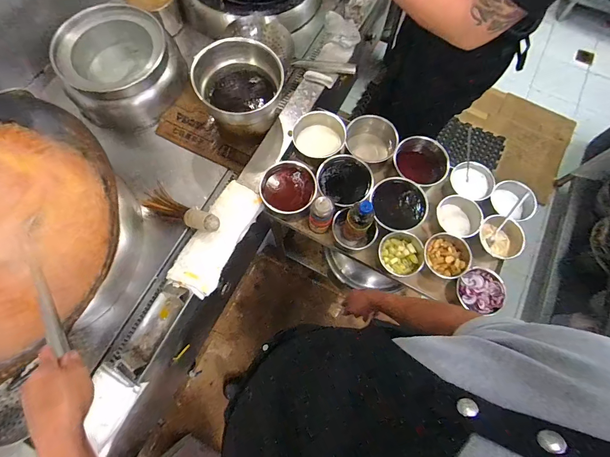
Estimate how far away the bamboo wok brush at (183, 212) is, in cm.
90.8
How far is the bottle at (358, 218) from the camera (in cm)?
85.1
